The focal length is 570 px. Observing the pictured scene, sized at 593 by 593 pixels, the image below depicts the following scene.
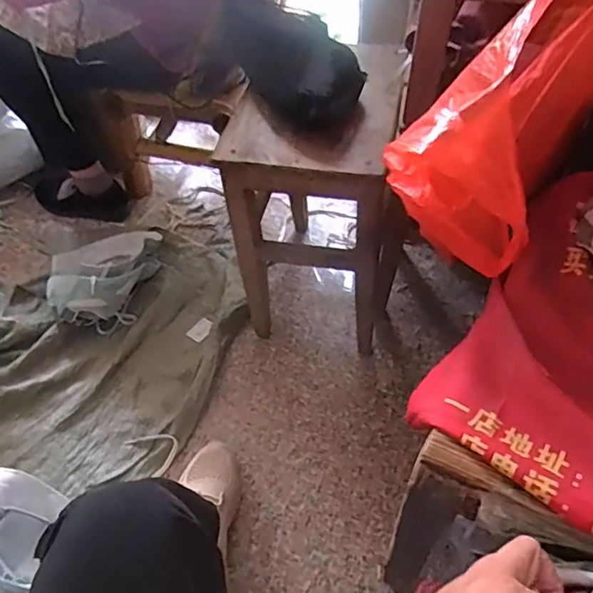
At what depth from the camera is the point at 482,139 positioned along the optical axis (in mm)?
461

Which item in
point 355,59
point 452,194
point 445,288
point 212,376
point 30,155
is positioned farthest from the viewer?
point 30,155

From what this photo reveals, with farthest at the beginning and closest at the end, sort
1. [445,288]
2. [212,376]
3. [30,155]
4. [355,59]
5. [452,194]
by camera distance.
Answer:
1. [30,155]
2. [445,288]
3. [212,376]
4. [355,59]
5. [452,194]

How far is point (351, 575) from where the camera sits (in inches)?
31.42

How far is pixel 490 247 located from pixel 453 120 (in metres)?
0.112

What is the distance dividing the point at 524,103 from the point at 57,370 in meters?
0.894

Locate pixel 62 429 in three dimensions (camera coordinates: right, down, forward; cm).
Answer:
(-40.7, 23.1, 98.2)

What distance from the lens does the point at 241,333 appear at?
1.058 metres

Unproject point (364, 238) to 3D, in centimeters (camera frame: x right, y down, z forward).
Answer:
(9.9, -8.5, 82.6)

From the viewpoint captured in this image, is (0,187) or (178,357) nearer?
(178,357)

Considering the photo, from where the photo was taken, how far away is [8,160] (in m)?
1.258

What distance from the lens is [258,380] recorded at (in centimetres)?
100.8

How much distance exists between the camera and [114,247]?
118.7 centimetres

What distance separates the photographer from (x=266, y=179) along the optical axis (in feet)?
2.447

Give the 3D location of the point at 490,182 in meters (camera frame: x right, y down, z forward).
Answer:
(0.155, -0.092, 0.454)

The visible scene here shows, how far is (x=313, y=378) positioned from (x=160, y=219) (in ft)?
1.761

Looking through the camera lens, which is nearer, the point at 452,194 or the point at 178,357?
the point at 452,194

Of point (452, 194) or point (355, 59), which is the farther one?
point (355, 59)

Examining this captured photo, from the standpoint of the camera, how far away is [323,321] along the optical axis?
1.081m

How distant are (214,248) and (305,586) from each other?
0.678m

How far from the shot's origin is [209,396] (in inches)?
39.17

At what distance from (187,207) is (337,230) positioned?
0.353m

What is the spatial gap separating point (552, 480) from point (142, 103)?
97.2 cm
